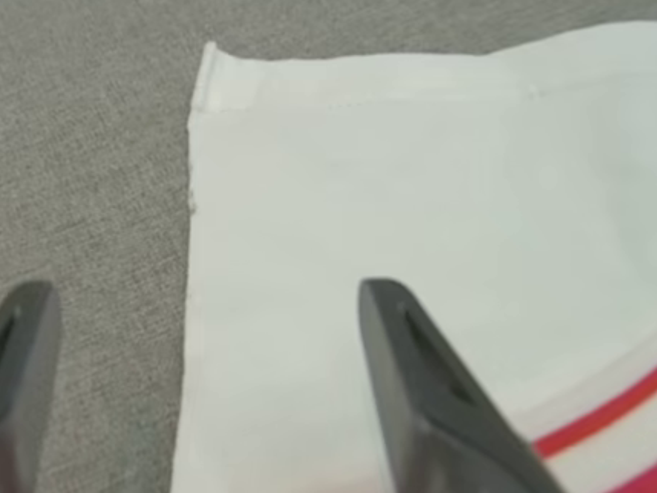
Distance from camera to point 172,46 minus distance to point 585,294: what is it?
(1) 120 mm
(2) 56 mm
(3) 566 mm
(4) 261 mm
Answer: (2)
I want to know how far point 288,118 is from point 172,46.
(1) 48 mm
(2) 23 mm
(3) 103 mm
Answer: (1)
which is nearer, point 639,317 or point 506,106
(1) point 506,106
(2) point 639,317
Answer: (2)
